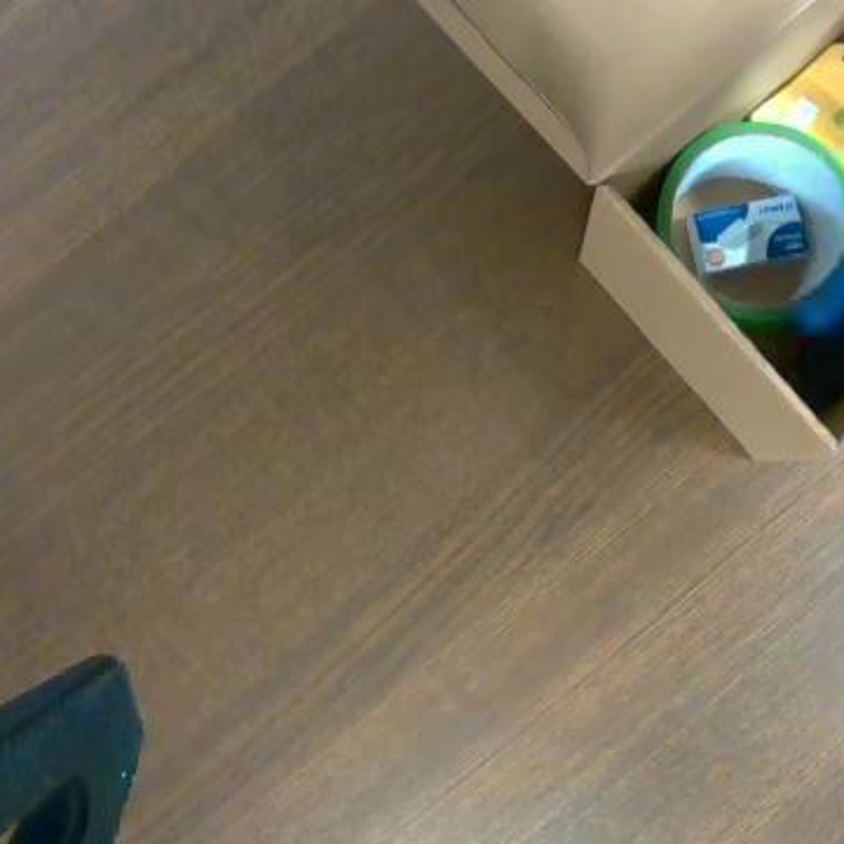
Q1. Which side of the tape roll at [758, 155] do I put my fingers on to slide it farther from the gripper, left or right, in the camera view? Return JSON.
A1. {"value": "left"}

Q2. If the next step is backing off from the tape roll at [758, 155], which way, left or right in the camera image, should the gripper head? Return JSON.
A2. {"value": "left"}

